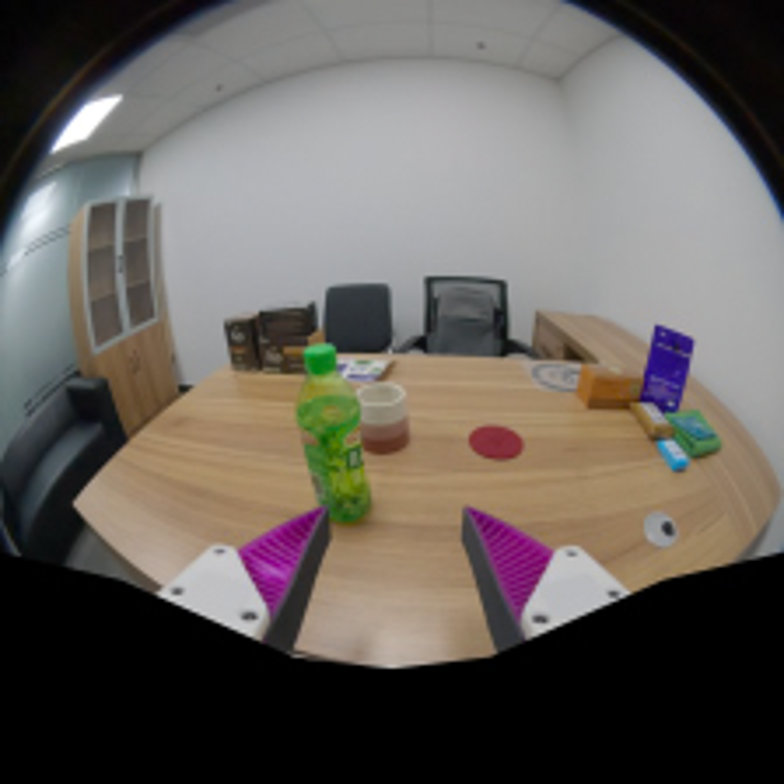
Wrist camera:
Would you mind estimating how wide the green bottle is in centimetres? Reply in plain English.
Maybe 5.4cm.
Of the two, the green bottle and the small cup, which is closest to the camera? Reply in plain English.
The green bottle.
